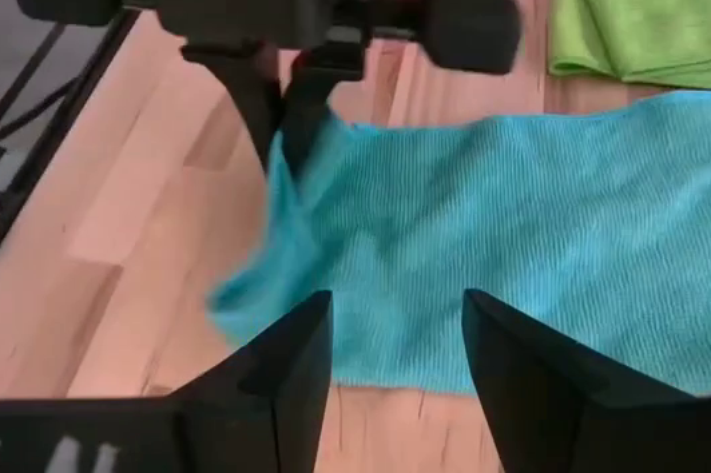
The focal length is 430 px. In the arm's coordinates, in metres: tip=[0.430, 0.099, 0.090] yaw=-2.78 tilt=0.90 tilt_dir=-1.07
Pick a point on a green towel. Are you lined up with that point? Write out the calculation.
Green towel: at (684, 39)
Going straight down, the gripper lands at: (423, 383)
Offset right in the picture ≈ 0.156 m
Offset up in the picture ≈ 0.173 m
Picture right, in the arm's axes = (cos(yaw), sin(yaw)) = (cos(-2.78), sin(-2.78)) = (-0.935, -0.354)
Picture up, in the arm's axes = (-sin(yaw), cos(yaw)) = (0.354, -0.935)
Move = offset right · picture right + offset up · picture up = 0.156 · (-0.935, -0.354) + 0.173 · (0.354, -0.935) = (-0.085, -0.217) m
Goal = tip + move = (0.430, 0.099) + (-0.085, -0.217) = (0.345, -0.118) m
Length of the move = √((-0.085)² + (-0.217)²) = 0.233 m
Lined up (within 0.02 m)? 0.233 ≥ 0.02, so no
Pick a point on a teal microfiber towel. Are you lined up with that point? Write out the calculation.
Teal microfiber towel: at (599, 217)
Going straight down, the gripper lands at: (423, 383)
Offset right in the picture ≈ 0.090 m
Offset up in the picture ≈ 0.074 m
Picture right, in the arm's axes = (cos(yaw), sin(yaw)) = (cos(-2.78), sin(-2.78)) = (-0.935, -0.354)
Picture up, in the arm's axes = (-sin(yaw), cos(yaw)) = (0.354, -0.935)
Move = offset right · picture right + offset up · picture up = 0.090 · (-0.935, -0.354) + 0.074 · (0.354, -0.935) = (-0.058, -0.101) m
Goal = tip + move = (0.430, 0.099) + (-0.058, -0.101) = (0.372, -0.002) m
Length of the move = √((-0.058)² + (-0.101)²) = 0.116 m
Lined up (within 0.02 m)? 0.116 ≥ 0.02, so no
